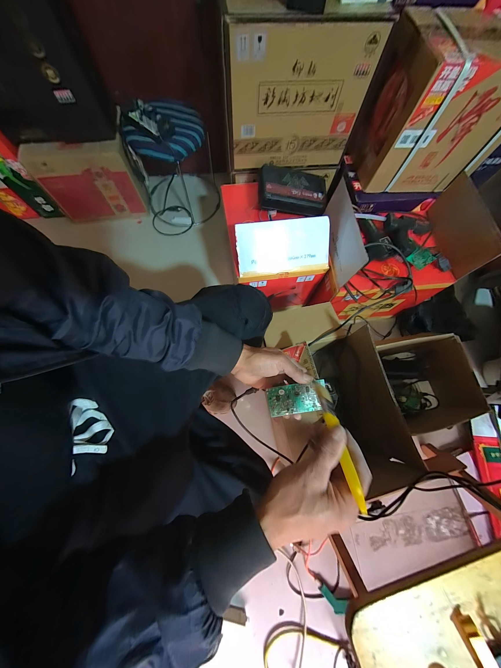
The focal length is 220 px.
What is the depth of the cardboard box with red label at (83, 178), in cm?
89.7
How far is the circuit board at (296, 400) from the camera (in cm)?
37.5
